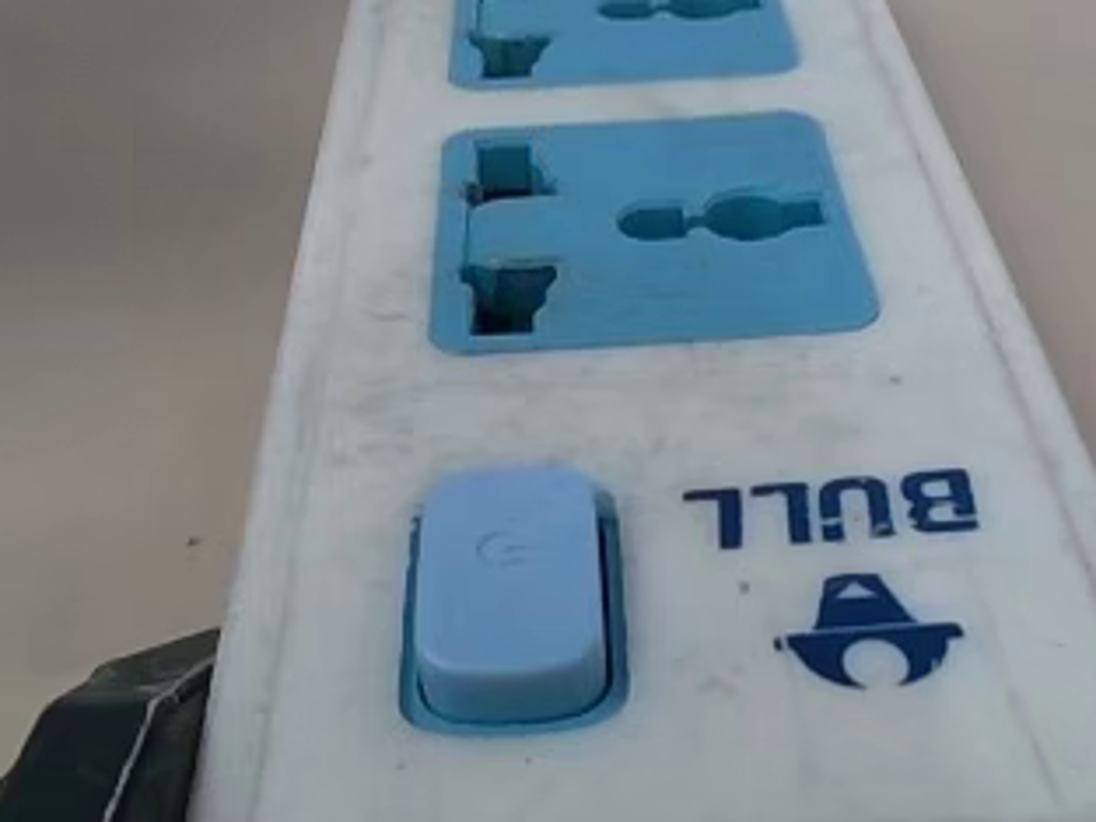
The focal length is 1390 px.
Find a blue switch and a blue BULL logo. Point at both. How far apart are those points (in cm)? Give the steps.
Blue switch: pixel (505, 596), depth ≈ 7.6 cm
Blue BULL logo: pixel (856, 613), depth ≈ 7.8 cm
Offset in the image plane ≈ 2.0 cm
Depth offset = 7.8 - 7.6 = 0.2 cm
Total distance = √(offset in the image plane² + depth offset²) = √(2.0² + 0.2²) = 2.0 cm
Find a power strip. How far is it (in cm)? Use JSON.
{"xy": [709, 722], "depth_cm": 7.3}
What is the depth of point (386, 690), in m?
0.075
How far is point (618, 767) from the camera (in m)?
0.071
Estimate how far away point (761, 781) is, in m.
0.070
